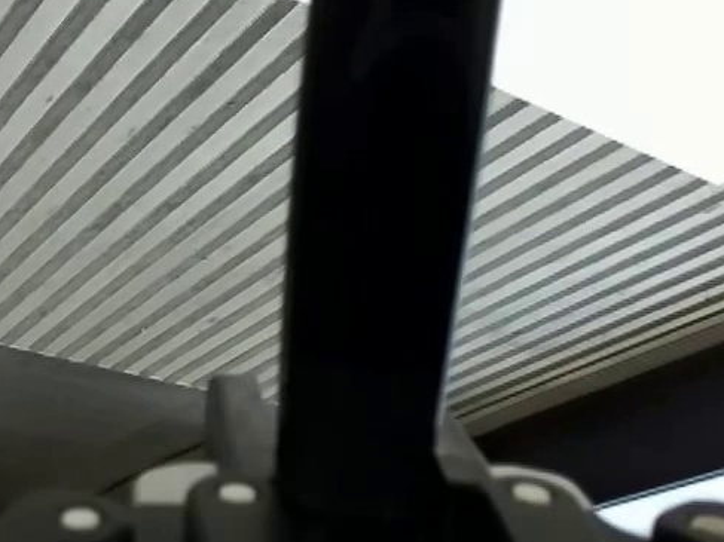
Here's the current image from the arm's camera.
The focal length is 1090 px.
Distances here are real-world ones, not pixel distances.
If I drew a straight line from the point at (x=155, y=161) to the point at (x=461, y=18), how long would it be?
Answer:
1.76 meters
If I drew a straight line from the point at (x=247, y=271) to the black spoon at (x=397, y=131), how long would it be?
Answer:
2.12 meters
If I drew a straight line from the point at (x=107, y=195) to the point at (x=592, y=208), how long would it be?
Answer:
0.88 meters
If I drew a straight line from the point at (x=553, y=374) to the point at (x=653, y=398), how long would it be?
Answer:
0.24 meters
